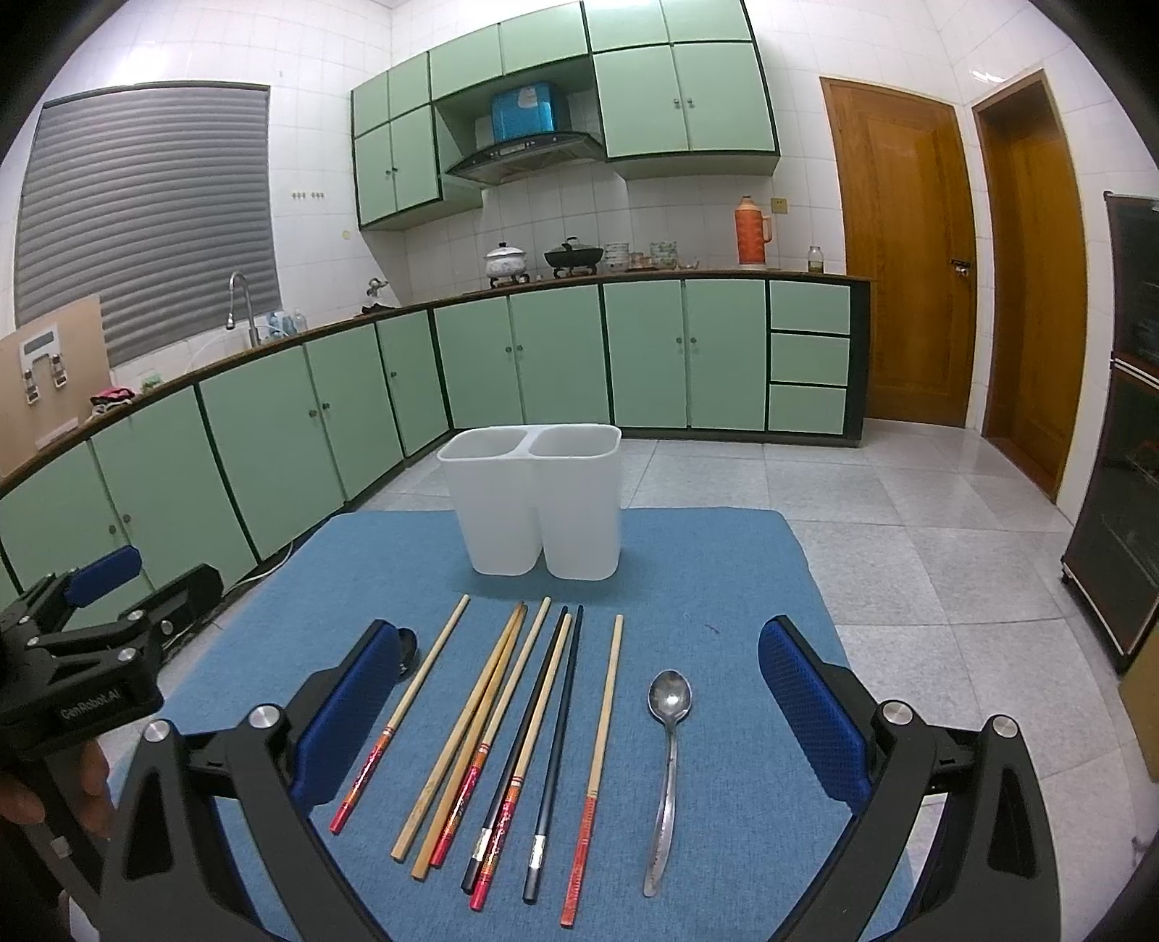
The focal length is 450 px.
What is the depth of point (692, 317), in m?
1.796
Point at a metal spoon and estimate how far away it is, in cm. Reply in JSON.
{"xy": [671, 761], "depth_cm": 22.4}
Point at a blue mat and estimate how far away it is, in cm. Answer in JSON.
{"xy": [710, 580], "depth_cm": 37.5}
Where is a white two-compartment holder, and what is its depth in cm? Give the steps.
Pixel: (540, 501)
Endpoints: (452, 502), (621, 502)
Apparent size = 621 - 452 = 169 px
Physical size: about 14.6 cm
Depth = focal length * physical size / apparent size = 450 * 14.6 / 169 = 38.9 cm
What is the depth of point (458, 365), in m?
2.270
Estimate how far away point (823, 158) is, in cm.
160.1
